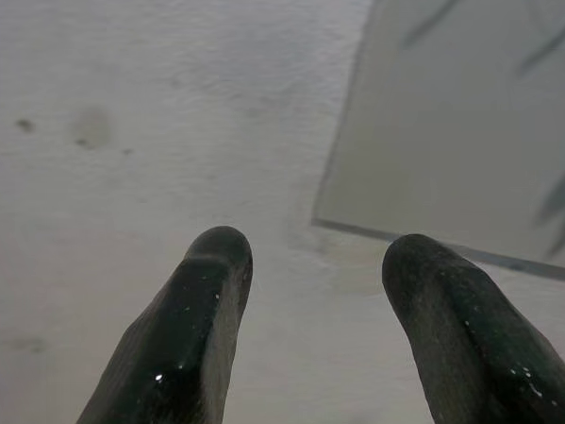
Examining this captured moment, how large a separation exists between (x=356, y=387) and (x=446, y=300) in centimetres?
26.8

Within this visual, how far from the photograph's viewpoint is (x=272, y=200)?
23.5 centimetres

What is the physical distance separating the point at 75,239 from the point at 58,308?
0.221ft

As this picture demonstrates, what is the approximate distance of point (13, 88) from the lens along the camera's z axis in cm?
21.4

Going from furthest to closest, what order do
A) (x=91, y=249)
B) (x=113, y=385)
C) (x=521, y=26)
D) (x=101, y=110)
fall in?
(x=91, y=249)
(x=101, y=110)
(x=521, y=26)
(x=113, y=385)

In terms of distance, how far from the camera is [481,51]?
7.35 inches

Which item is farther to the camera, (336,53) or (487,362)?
(336,53)

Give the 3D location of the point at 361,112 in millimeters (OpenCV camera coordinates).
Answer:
(43, -53, 206)

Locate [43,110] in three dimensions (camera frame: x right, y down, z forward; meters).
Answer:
(-0.135, -0.057, 0.219)

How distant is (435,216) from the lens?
0.230m

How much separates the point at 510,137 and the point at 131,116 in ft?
0.688

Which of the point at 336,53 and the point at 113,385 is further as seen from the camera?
the point at 336,53

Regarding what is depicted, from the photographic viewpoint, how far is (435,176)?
218mm

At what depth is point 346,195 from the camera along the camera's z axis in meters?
0.229

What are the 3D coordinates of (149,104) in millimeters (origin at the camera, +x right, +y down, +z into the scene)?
(-74, -59, 213)

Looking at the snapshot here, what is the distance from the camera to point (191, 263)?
7.7 cm

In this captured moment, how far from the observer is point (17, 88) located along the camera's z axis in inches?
8.40

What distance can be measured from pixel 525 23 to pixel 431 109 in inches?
2.20

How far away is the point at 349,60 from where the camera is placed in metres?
0.195

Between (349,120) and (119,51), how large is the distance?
0.127 m

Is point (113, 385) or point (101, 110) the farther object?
point (101, 110)

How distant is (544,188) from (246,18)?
0.190 m

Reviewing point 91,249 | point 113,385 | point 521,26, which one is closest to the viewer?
point 113,385
